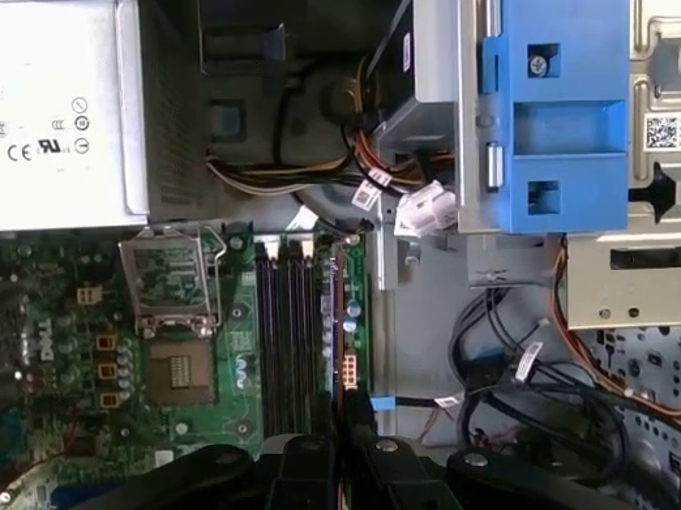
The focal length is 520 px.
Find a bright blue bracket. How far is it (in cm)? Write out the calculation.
Position in the image: (555, 69)
Opposite edges: (493, 103), (628, 103)
Span in the image = 628 - 493 = 135 px
Real span: about 4.2 cm
Depth = focal length * real span / span in the image = 520 * 4.2 / 135 = 16.2 cm
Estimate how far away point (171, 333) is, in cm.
32.4
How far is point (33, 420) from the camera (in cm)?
32.8
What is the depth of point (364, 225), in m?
0.317
